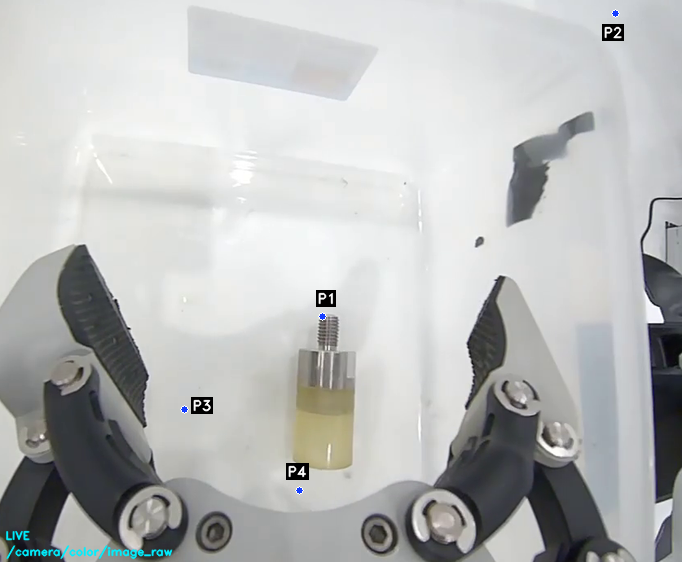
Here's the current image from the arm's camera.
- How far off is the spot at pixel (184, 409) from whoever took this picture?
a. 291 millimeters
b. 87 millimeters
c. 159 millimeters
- c
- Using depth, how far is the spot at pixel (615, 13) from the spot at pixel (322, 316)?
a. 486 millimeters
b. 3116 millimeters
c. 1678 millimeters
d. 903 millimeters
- c
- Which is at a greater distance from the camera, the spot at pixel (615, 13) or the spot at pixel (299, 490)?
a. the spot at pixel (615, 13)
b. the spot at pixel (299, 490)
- a
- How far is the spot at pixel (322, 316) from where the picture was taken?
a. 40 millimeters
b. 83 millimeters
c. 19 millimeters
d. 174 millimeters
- d
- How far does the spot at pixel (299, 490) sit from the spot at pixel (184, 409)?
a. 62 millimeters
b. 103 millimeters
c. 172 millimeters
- a
